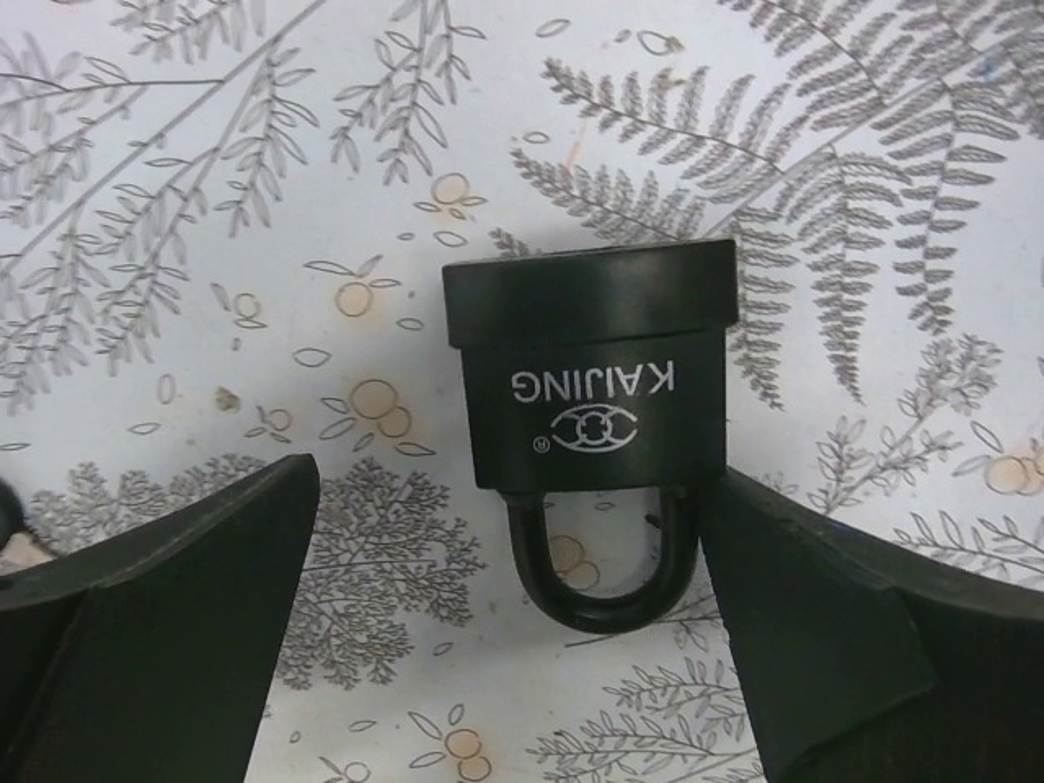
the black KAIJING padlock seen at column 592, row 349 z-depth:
12cm.
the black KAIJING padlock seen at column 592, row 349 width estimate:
5cm.
